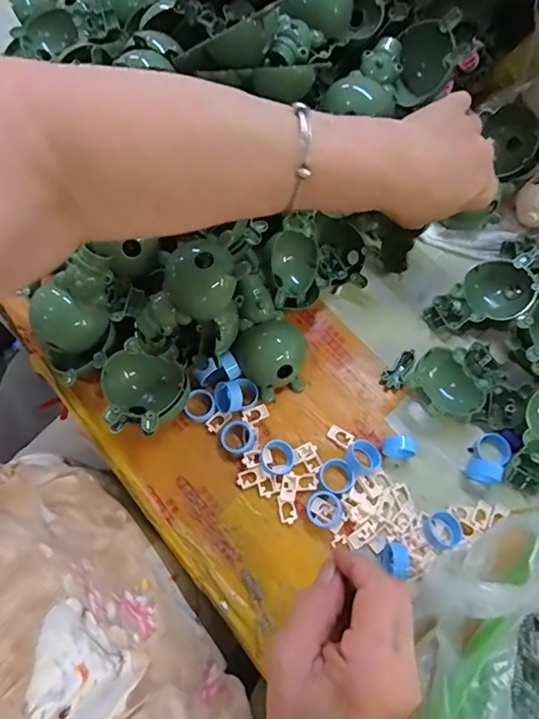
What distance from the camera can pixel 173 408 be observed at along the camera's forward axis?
1.174 ft

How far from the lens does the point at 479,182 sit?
0.32m

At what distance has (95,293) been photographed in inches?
14.39

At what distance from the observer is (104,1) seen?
465 millimetres

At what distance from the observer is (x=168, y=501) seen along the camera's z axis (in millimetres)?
366

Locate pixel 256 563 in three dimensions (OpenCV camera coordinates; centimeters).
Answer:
(-1.0, 15.2, 34.8)

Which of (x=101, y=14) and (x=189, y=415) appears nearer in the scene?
(x=189, y=415)

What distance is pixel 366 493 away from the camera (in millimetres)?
364

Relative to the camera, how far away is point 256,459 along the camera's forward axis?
1.233ft

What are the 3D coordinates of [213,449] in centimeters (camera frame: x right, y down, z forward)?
(-4.6, 7.4, 38.2)

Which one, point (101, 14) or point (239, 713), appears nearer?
point (239, 713)

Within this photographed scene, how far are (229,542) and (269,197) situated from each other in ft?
0.82

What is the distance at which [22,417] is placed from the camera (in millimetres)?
589

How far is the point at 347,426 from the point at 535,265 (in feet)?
0.76

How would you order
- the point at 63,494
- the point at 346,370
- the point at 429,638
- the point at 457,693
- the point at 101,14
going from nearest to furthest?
the point at 457,693 < the point at 429,638 < the point at 63,494 < the point at 346,370 < the point at 101,14

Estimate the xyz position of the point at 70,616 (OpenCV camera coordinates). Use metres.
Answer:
(-0.091, 0.118, 0.215)

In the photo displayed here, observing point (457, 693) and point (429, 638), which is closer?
point (457, 693)

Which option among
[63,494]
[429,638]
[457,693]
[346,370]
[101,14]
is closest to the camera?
[457,693]

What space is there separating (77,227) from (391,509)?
0.29 metres

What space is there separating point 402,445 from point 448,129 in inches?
9.03

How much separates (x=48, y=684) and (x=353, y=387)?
0.949ft

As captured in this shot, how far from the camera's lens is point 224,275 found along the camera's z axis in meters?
0.34

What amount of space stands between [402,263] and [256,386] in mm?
175
